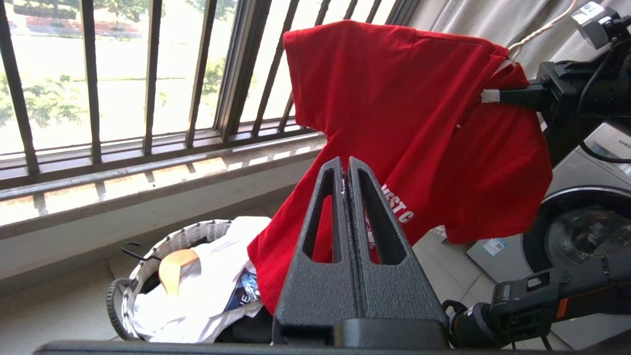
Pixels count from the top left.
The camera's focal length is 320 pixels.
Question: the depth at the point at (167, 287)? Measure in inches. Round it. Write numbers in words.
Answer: Twenty-six inches

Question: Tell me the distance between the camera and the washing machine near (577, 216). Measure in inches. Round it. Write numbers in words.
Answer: Forty-eight inches

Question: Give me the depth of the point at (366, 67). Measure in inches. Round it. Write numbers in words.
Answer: Seventeen inches

